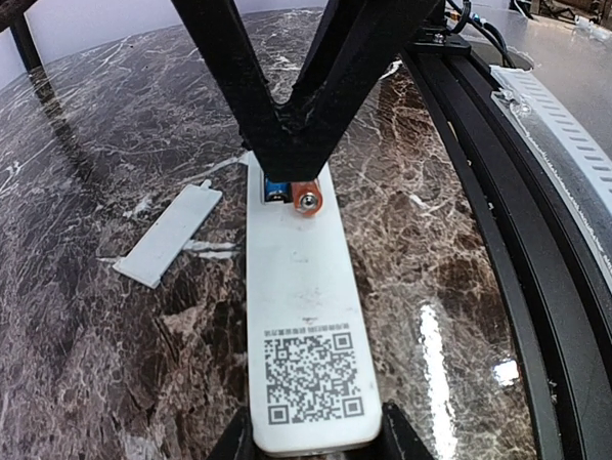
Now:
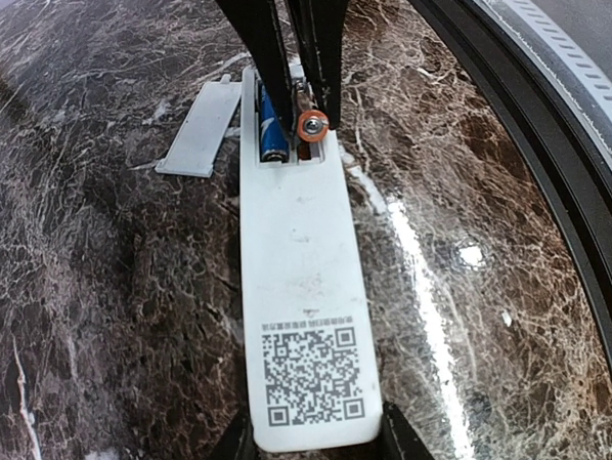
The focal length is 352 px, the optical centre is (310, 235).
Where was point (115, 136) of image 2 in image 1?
[97, 221]
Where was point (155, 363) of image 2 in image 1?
[59, 445]
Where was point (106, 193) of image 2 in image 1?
[72, 275]
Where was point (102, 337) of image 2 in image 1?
[29, 405]
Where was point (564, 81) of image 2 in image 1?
[588, 213]
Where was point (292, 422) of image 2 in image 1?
moved
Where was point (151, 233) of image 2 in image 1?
[92, 328]
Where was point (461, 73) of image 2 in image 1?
[461, 203]
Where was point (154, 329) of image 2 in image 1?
[66, 416]
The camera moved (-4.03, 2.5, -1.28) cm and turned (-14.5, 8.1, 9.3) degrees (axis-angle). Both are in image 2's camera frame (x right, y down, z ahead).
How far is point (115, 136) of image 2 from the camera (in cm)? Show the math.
Match in image 1: (97, 221)
Lens distortion: too large to triangulate
Depth ≈ 15.9 cm
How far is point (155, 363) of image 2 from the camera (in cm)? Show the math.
Match in image 1: (59, 445)
Lens distortion: too large to triangulate
Depth ≈ 10.9 cm
